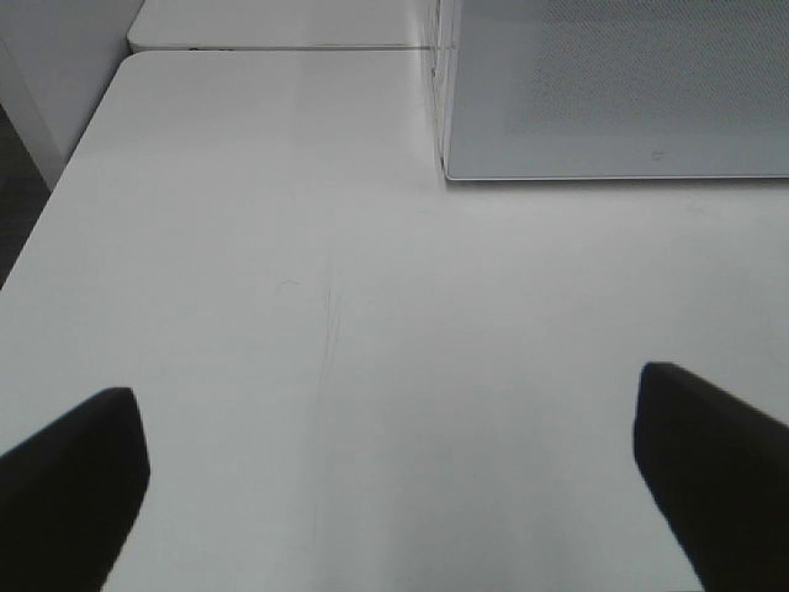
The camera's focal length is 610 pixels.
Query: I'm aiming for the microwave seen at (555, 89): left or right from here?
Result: right
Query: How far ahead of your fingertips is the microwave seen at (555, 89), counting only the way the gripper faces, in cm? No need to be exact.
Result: 38
